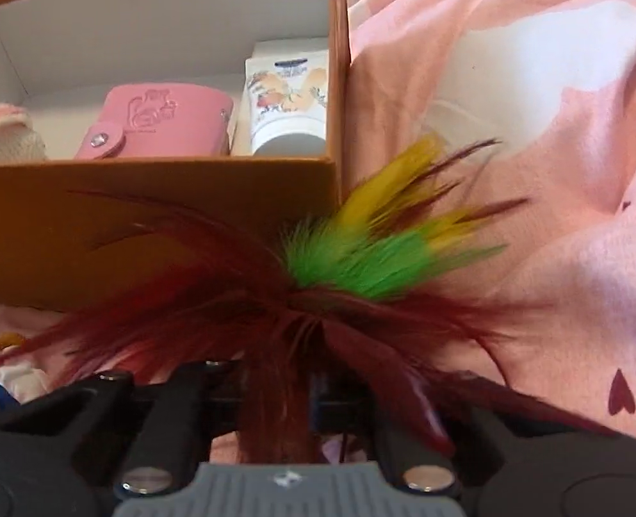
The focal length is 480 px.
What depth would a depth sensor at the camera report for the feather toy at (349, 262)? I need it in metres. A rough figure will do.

About 0.12 m from the camera.

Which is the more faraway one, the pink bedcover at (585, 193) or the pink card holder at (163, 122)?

The pink card holder is the farther one.

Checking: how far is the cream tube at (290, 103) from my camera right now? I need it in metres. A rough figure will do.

I'd say 0.25 m.

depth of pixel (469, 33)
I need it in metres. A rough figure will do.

Close to 0.25 m.

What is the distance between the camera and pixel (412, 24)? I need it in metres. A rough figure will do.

About 0.32 m.

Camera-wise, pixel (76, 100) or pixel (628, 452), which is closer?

Pixel (628, 452) is in front.

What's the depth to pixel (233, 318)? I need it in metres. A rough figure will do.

Estimated at 0.12 m.

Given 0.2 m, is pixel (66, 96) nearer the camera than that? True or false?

false

